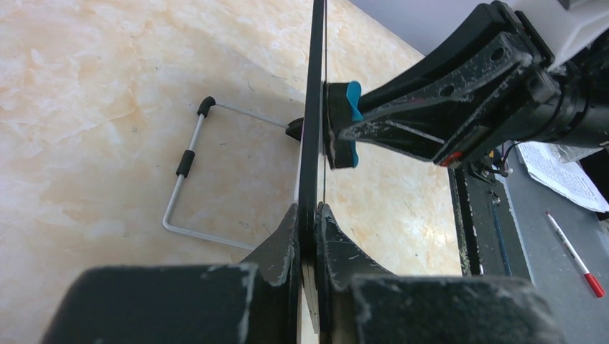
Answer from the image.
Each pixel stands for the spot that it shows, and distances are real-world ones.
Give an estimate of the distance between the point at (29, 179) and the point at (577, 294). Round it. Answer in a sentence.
The point at (577, 294) lies at a distance from the point at (29, 179) of about 78 centimeters.
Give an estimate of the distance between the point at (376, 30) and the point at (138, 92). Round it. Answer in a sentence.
The point at (138, 92) lies at a distance from the point at (376, 30) of about 49 centimeters.
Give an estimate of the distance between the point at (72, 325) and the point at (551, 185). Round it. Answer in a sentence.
The point at (551, 185) lies at a distance from the point at (72, 325) of about 89 centimeters.
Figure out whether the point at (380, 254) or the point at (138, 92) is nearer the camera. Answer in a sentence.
Of the point at (138, 92) and the point at (380, 254), the shallower in depth is the point at (138, 92).
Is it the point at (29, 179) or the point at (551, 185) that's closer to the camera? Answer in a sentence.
Between the point at (29, 179) and the point at (551, 185), the lens is nearest to the point at (29, 179).
